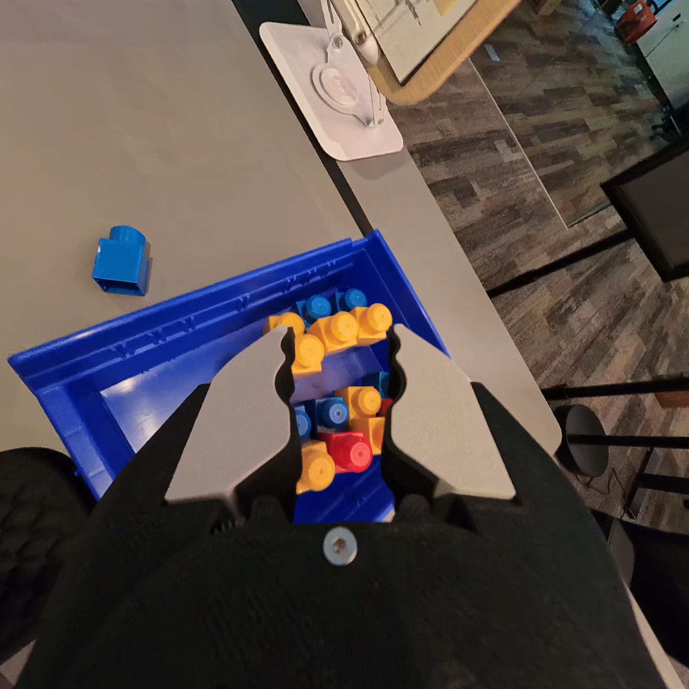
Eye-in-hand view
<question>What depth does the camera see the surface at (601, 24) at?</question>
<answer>Its depth is about 409.4 cm.</answer>
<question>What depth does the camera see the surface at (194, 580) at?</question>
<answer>Its depth is about 4.6 cm.</answer>
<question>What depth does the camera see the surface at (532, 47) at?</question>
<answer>Its depth is about 279.9 cm.</answer>
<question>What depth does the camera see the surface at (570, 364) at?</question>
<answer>Its depth is about 178.8 cm.</answer>
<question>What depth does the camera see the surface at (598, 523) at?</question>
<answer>Its depth is about 66.8 cm.</answer>
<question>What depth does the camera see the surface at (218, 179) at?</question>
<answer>Its depth is about 33.8 cm.</answer>
